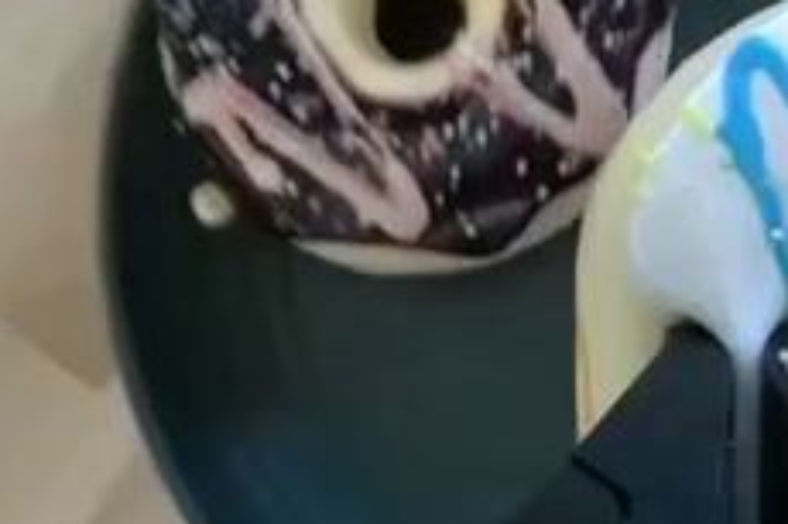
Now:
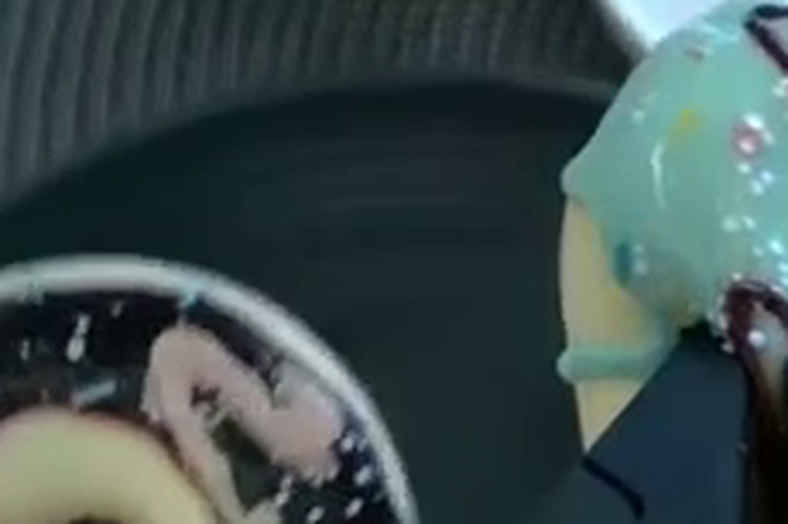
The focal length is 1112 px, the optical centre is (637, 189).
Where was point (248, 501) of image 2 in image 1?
out of view
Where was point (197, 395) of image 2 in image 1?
out of view
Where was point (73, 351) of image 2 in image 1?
out of view
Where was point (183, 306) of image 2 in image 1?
out of view
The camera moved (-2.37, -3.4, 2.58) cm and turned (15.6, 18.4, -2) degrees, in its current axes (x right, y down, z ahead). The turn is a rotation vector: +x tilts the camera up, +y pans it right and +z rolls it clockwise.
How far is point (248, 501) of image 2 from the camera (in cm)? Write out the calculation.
Same point in image 1: out of view, so can't triangulate
Estimated depth ≈ 13.7 cm
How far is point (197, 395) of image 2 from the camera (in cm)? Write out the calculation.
Same point in image 1: out of view, so can't triangulate
Estimated depth ≈ 14.0 cm
